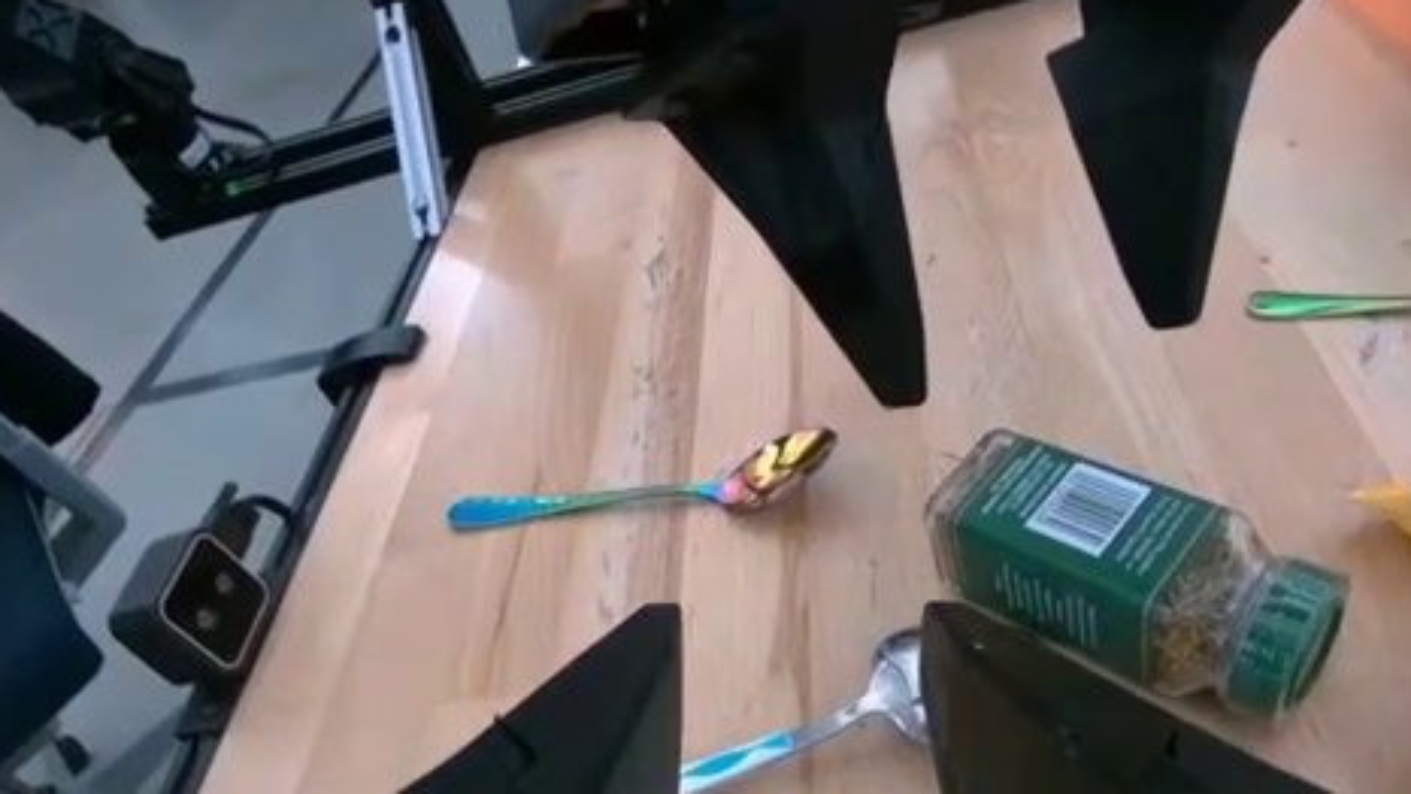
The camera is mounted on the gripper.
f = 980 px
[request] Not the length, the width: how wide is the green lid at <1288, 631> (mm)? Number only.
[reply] 22
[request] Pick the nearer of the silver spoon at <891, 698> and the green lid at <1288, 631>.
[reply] green lid
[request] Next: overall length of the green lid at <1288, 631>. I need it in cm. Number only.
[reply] 4.0
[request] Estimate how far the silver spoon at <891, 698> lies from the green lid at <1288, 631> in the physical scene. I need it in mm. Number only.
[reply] 106
